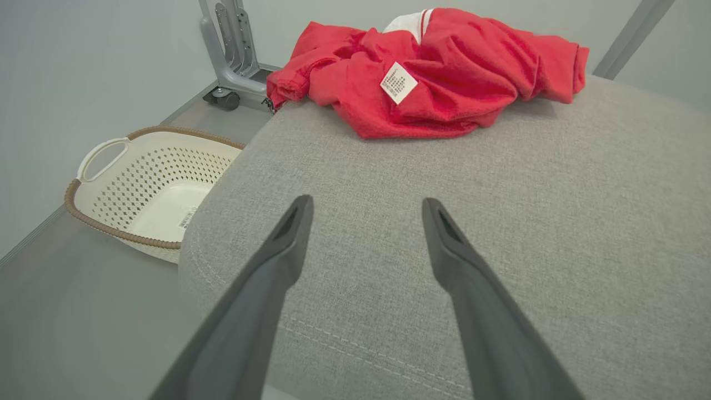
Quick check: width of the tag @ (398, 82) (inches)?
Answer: About 1 in
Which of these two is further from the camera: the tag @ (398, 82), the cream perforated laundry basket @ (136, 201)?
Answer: The cream perforated laundry basket
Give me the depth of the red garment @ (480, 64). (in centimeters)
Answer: About 23 cm
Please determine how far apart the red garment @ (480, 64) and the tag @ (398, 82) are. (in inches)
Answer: About 3 in
